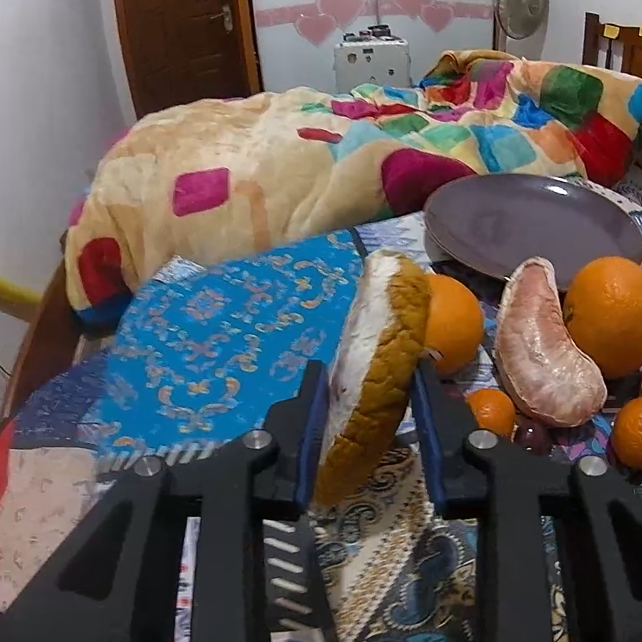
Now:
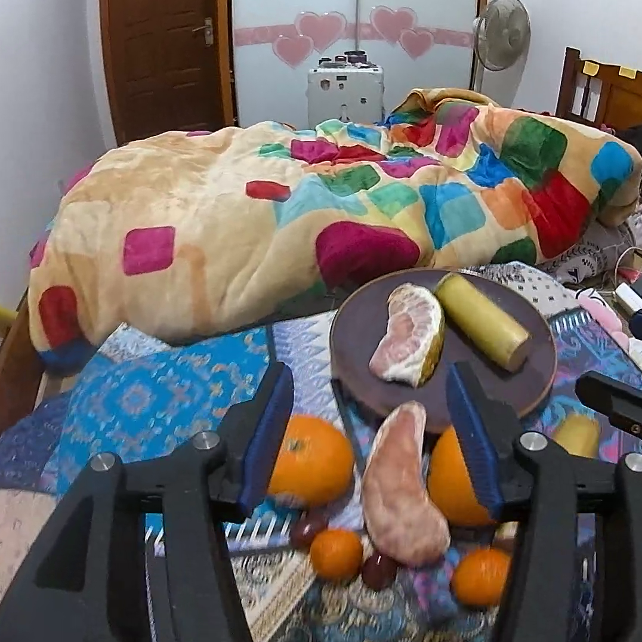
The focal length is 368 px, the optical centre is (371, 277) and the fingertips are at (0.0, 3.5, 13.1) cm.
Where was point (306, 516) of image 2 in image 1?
[441, 383]
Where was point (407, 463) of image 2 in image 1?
[548, 312]
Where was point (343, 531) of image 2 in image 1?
[492, 390]
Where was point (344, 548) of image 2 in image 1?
[501, 406]
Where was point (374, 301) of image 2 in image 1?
[464, 193]
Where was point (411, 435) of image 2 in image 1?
[546, 284]
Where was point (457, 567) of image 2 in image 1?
[614, 422]
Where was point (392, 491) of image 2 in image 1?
[538, 343]
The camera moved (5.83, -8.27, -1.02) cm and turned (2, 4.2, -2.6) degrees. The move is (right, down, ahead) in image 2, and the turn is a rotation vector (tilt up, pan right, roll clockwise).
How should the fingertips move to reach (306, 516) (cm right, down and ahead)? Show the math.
Match in image 1: (441, 383)
Lens distortion: too large to triangulate
Depth ≈ 18.9 cm
Right of the camera ≈ -4.0 cm
Down from the camera ≈ 14.7 cm
From the fingertips = (right, down, depth) - fingertips = (-4.0, 14.7, 18.9) - (0.0, 3.5, 13.1) = (-4.0, 11.2, 5.8) cm
Would the fingertips close on that exact spot? no
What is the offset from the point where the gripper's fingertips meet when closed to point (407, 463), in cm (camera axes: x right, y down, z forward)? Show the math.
Match in image 1: (548, 312)
Lens distortion: too large to triangulate
Depth ≈ 19.8 cm
Right of the camera ≈ 2.1 cm
Down from the camera ≈ 11.0 cm
From the fingertips = (right, down, depth) - fingertips = (2.1, 11.0, 19.8) - (0.0, 3.5, 13.1) = (2.1, 7.5, 6.7) cm
Would the fingertips close on that exact spot? no
